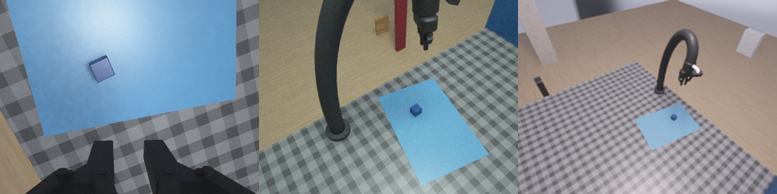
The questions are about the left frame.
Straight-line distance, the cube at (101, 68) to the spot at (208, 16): 8.3 in.
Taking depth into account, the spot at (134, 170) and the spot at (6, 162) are 47.0 in apart.
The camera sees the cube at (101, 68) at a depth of 15.8 in.
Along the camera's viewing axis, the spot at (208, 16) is 17.6 in out.
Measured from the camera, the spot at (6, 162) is 54.9 in away.
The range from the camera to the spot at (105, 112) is 18.0 in.
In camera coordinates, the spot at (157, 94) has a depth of 18.4 in.
